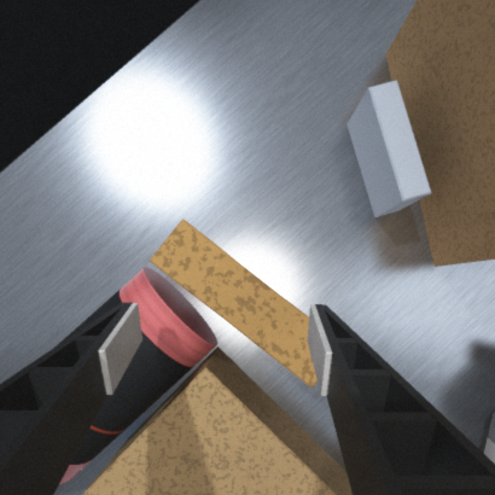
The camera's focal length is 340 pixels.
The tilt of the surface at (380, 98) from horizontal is 1°.
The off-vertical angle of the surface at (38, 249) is 90°.
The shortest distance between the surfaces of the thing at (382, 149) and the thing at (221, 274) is 7.2 cm.
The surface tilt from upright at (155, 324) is 89°.
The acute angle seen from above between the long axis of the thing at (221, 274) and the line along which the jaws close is 37°.
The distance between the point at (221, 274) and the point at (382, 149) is 10.2 cm.
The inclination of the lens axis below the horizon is 83°.
